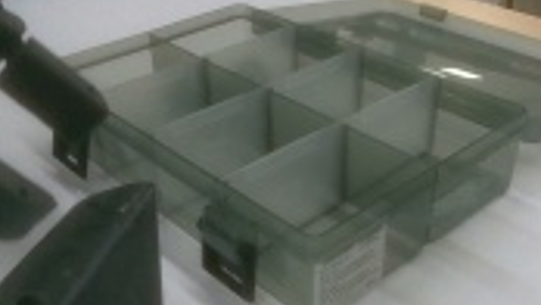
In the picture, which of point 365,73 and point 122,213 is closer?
point 122,213

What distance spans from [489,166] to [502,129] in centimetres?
1.6

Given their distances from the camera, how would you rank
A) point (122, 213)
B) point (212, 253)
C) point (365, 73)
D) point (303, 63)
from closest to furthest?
point (122, 213)
point (212, 253)
point (365, 73)
point (303, 63)

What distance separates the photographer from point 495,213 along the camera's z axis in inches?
11.37

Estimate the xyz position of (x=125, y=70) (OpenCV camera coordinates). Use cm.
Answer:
(-7.4, -4.2, 35.9)

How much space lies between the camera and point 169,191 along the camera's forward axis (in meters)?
0.28

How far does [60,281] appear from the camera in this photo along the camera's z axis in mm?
75

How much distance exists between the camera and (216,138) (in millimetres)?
297

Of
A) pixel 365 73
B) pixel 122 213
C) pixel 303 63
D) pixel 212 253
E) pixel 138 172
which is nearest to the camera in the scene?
pixel 122 213

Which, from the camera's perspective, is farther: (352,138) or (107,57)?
(107,57)

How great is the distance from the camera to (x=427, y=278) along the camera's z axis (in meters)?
0.26

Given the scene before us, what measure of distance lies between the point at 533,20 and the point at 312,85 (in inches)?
11.79

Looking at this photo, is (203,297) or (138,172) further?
(138,172)

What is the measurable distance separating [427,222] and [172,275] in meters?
0.10

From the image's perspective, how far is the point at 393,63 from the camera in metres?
0.33

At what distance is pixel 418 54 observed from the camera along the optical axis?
0.42m

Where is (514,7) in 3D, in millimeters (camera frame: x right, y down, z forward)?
(656, -387, 1792)

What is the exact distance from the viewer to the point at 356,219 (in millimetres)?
223

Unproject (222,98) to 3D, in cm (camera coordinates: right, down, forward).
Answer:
(-2.3, -2.6, 33.7)

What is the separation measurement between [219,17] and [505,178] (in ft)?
0.63

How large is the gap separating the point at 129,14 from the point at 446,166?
32.5 centimetres

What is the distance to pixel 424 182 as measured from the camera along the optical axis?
0.24 metres

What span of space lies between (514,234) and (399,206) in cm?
7.3
